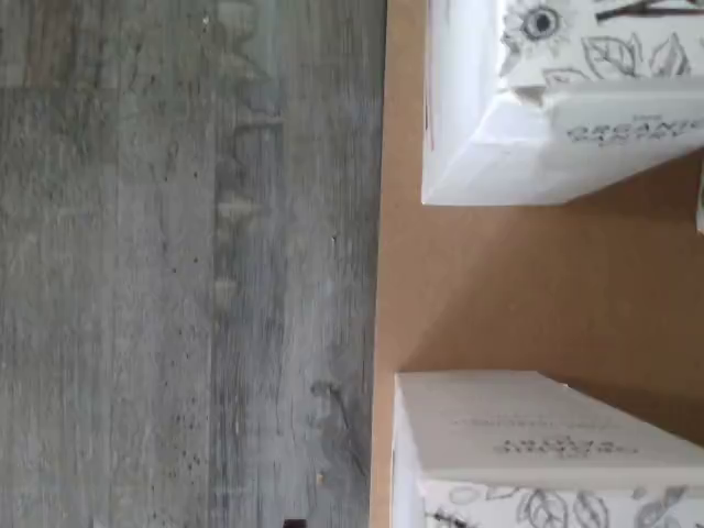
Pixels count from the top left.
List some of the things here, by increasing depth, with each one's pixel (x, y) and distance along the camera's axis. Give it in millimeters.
- white printed box: [528, 101], 131 mm
- white printed box: [475, 449], 147 mm

